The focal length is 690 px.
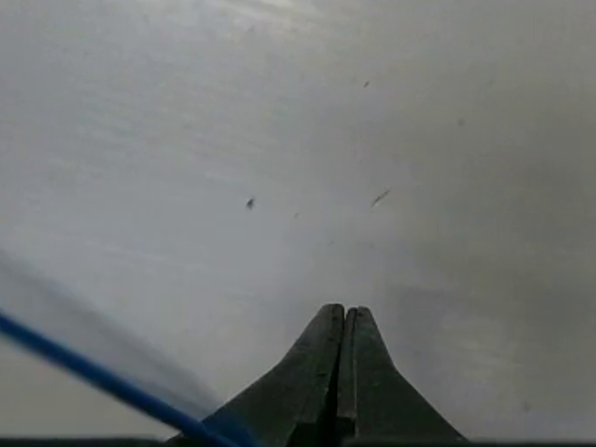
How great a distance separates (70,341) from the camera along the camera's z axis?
0.651 feet

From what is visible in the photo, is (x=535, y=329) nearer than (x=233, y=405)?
No

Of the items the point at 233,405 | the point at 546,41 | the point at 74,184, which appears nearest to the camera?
the point at 233,405

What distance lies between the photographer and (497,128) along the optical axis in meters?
0.173

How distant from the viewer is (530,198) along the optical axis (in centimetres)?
17.6

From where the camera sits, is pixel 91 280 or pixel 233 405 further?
pixel 91 280

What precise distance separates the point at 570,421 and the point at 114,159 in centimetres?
14.5

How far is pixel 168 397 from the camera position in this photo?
0.652 feet

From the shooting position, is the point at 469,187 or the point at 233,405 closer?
the point at 233,405

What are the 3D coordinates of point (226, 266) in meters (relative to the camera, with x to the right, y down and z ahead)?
(-0.019, 0.012, 0.189)

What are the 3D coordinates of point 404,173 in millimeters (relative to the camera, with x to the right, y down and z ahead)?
(28, -13, 178)

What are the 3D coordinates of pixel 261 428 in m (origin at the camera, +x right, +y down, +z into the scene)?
(-0.004, 0.024, 0.082)

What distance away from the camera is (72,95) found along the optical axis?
7.21 inches

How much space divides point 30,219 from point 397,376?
12.7 cm

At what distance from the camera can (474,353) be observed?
0.612ft

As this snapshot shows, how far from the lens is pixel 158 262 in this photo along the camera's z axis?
19.0 centimetres

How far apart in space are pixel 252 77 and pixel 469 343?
0.302 feet

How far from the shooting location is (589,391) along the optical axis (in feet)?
0.608

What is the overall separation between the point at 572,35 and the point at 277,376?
0.119m

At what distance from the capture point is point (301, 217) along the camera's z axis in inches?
7.23

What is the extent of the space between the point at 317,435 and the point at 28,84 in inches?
5.47

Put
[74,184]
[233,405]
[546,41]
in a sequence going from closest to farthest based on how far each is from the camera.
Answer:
[233,405], [546,41], [74,184]

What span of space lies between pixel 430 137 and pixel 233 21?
0.189 ft
